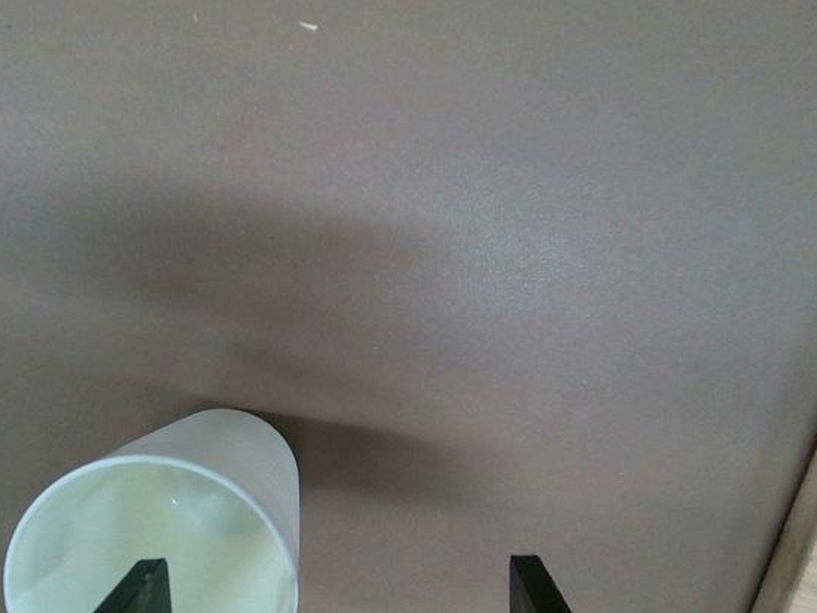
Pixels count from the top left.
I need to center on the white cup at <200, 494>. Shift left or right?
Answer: Left
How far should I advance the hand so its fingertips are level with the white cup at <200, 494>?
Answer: Roughly 6.4 cm
